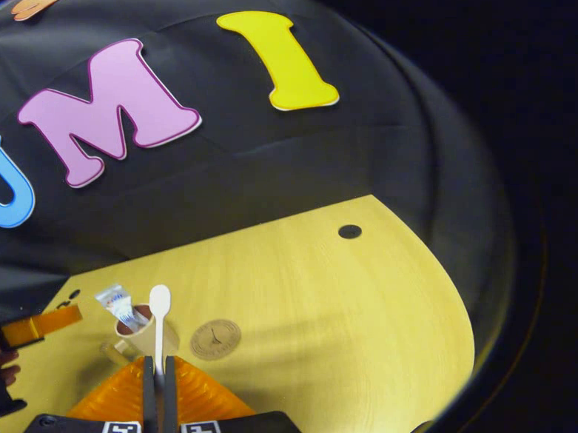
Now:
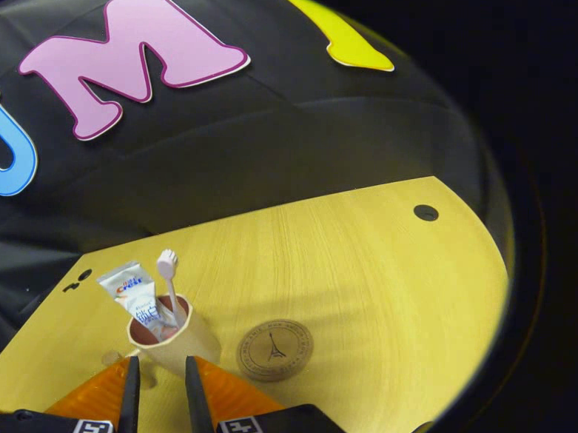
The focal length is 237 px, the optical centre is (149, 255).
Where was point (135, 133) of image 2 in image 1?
[114, 182]
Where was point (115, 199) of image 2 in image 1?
[98, 232]
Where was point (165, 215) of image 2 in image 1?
[138, 244]
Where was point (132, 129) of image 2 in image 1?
[112, 179]
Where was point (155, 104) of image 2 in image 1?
[128, 161]
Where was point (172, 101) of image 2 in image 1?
[141, 157]
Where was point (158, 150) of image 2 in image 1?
[131, 195]
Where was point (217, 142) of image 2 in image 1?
[177, 188]
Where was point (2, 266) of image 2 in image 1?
[0, 287]
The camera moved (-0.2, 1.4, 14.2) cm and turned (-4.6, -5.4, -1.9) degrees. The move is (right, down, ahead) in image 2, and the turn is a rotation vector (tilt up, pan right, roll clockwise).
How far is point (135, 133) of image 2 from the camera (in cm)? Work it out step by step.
In image 1: (114, 182)
Lens distortion: too large to triangulate
Depth by eye: about 39.4 cm
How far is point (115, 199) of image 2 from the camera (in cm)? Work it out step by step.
In image 1: (98, 232)
Lens distortion: too large to triangulate
Depth by eye: about 52.4 cm
